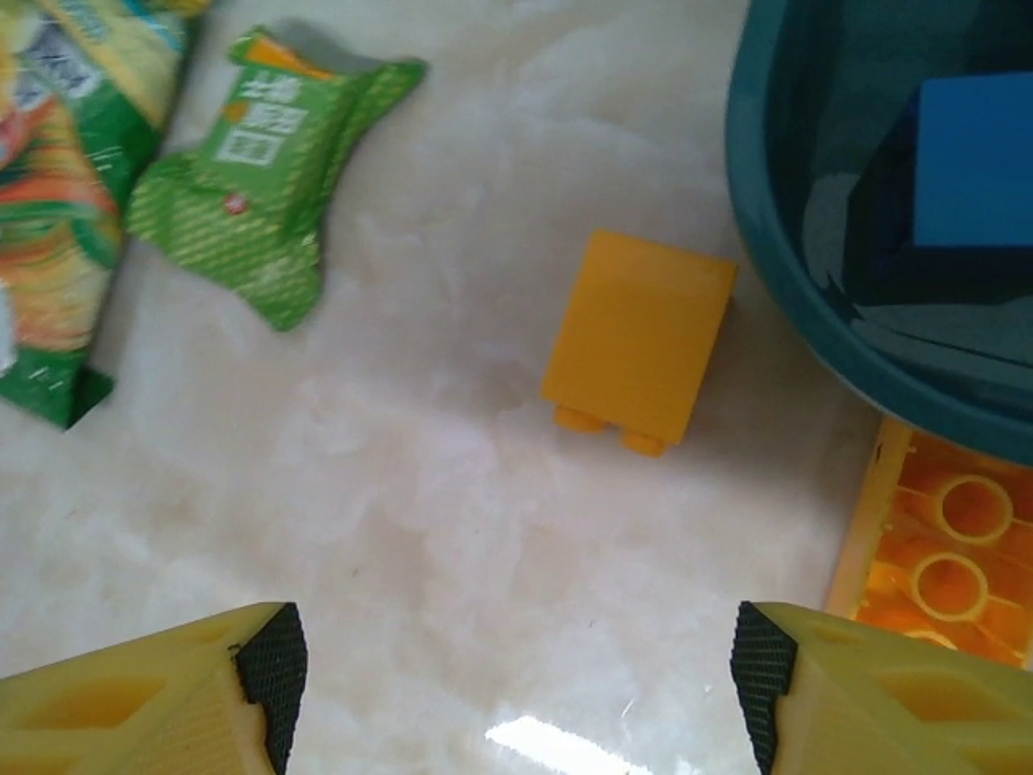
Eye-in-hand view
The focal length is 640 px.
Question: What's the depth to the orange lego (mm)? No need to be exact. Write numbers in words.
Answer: one hundred thirty-two millimetres

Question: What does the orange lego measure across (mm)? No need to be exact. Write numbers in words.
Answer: thirty-two millimetres

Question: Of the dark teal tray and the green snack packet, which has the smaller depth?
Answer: the dark teal tray

